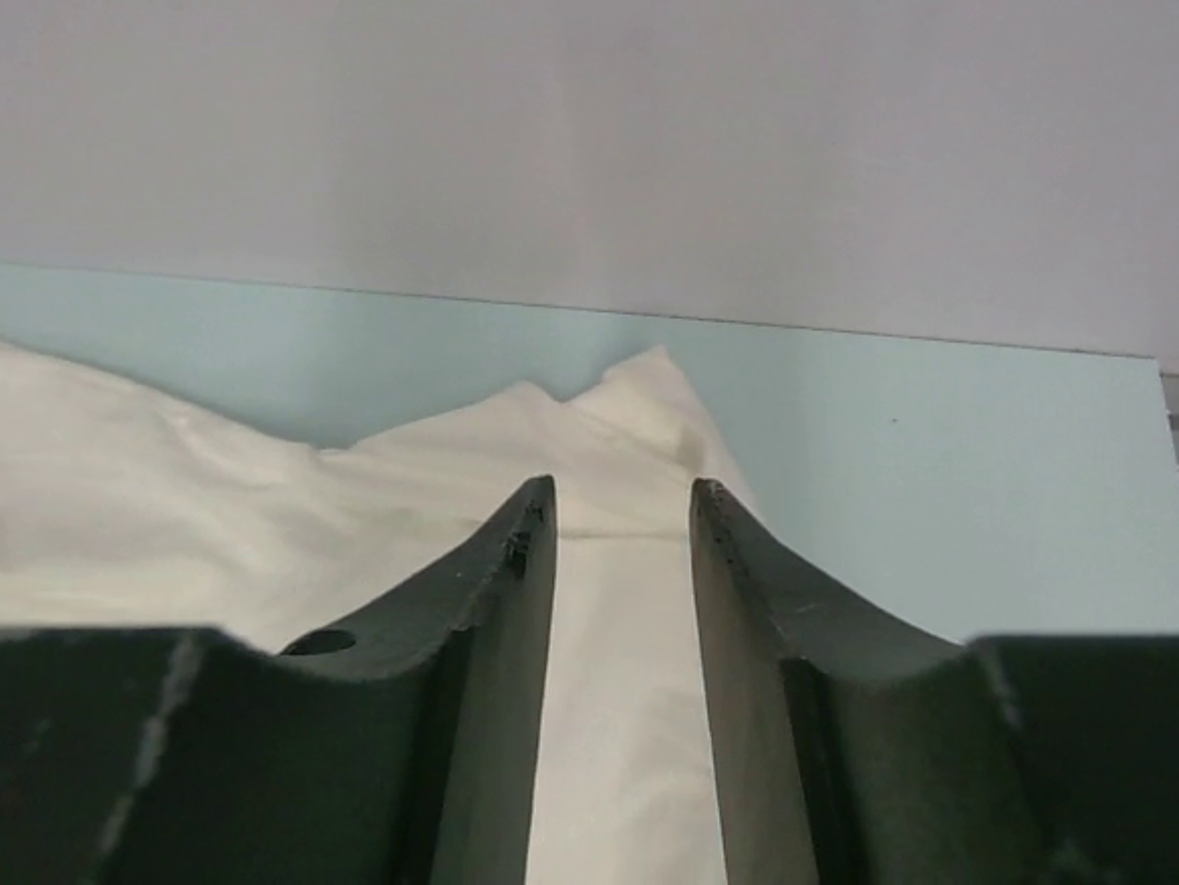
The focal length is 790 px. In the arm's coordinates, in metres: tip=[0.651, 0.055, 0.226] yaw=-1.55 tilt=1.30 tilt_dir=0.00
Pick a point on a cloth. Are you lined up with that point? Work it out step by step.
Cloth: pixel (279, 502)
Where the gripper would land if it went straight down: (588, 632)
Offset right in the picture ≈ -0.131 m
Offset up in the picture ≈ 0.051 m
Picture right, in the arm's axes = (cos(yaw), sin(yaw)) = (cos(-1.55), sin(-1.55)) = (0.021, -1.000)
Picture up, in the arm's axes = (-sin(yaw), cos(yaw)) = (1.000, 0.021)
Move = offset right · picture right + offset up · picture up = -0.131 · (0.021, -1.000) + 0.051 · (1.000, 0.021) = (0.048, 0.132) m
New position = tip + move = (0.651, 0.055) + (0.048, 0.132) = (0.699, 0.187) m
Distance to move = √(0.048² + 0.132²) = 0.140 m
Lined up (within 0.02 m)? 0.140 ≥ 0.02, so no
